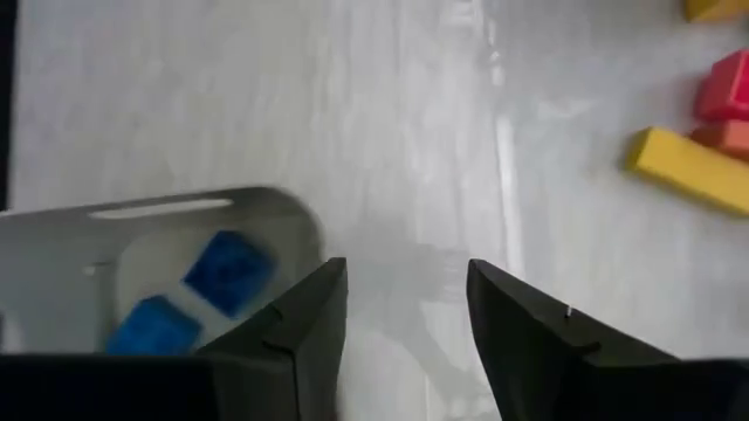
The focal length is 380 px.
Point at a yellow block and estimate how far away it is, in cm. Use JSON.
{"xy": [670, 158], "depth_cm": 20.3}
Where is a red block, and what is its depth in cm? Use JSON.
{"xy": [723, 94], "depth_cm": 20.4}
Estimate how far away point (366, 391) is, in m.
0.21
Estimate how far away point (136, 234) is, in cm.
21.4
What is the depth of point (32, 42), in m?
0.23
